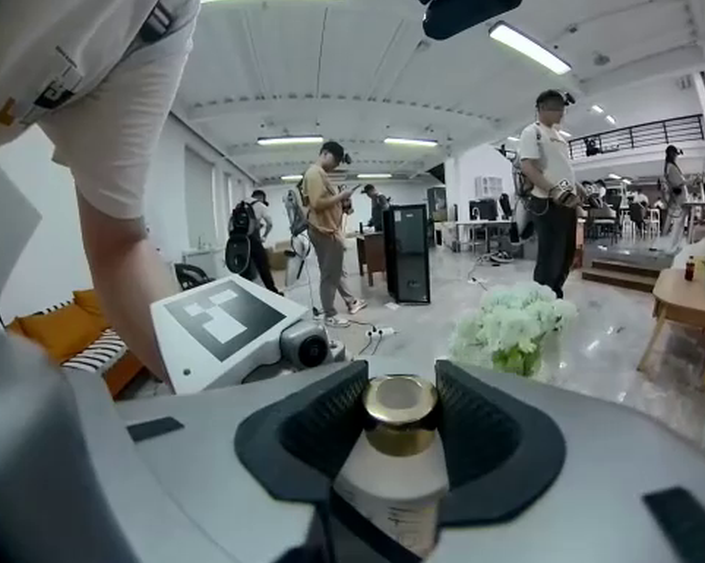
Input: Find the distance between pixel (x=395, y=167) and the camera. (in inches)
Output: 192.5 inches.
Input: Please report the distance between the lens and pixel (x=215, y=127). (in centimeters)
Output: 335.5 centimeters.
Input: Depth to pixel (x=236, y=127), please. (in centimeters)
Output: 350.1 centimeters.
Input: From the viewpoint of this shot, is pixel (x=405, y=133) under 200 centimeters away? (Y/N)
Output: N.
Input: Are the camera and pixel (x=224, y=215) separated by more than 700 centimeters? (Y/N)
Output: N.
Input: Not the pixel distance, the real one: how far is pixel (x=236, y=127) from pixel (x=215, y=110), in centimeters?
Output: 87.2 centimeters.
